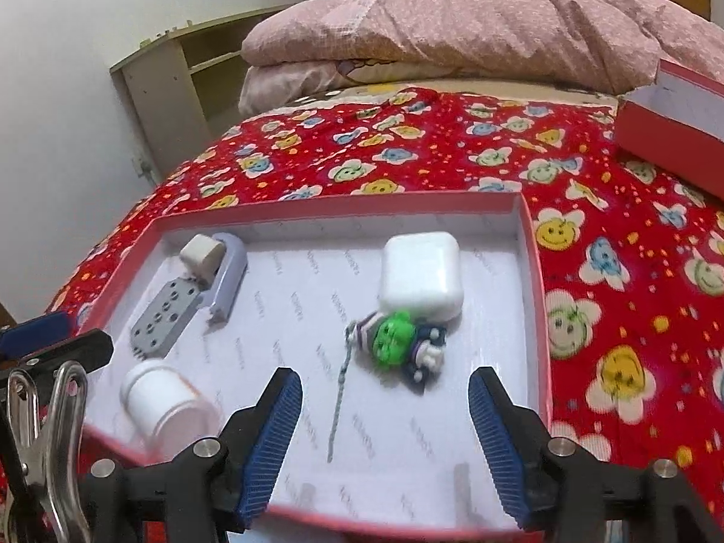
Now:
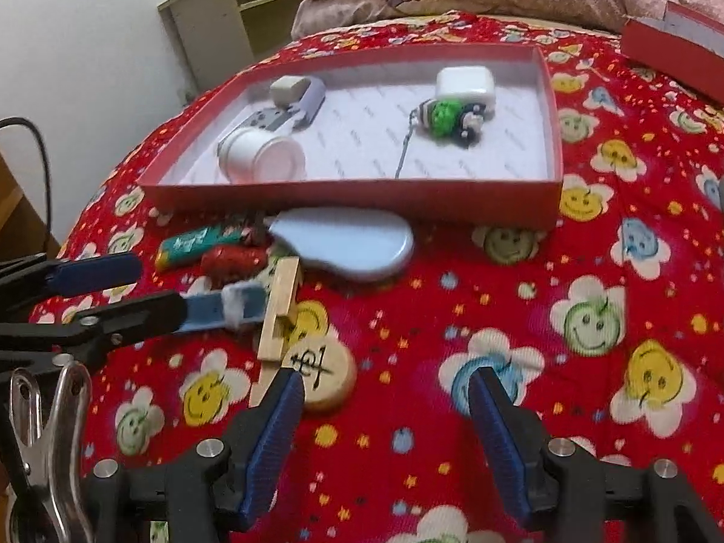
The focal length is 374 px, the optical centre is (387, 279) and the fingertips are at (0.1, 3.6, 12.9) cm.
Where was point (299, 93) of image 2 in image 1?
[213, 267]
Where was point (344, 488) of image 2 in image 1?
out of view
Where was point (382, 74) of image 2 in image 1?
[316, 231]
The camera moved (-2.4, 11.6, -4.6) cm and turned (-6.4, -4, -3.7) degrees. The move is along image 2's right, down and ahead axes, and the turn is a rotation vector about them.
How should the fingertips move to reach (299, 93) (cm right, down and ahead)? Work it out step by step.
Same point in image 1: (213, 267)
Lens distortion: too large to triangulate
Depth ~ 28.2 cm
Right of the camera ~ -7.4 cm
Down from the camera ~ -15.8 cm
From the fingertips = (right, down, depth) - fingertips = (-7.4, -15.8, 28.2) - (0.1, 3.6, 12.9) = (-7.5, -19.4, 15.3) cm
Between the fingers? no
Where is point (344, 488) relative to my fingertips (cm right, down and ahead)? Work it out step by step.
Same point in image 1: out of view, so can't triangulate
Depth ~ 12.3 cm
Right of the camera ~ -1.6 cm
Down from the camera ~ 7.8 cm
From the fingertips = (right, down, depth) - fingertips = (-1.6, 7.8, 12.3) - (0.1, 3.6, 12.9) = (-1.7, 4.2, -0.6) cm
Between the fingers? no
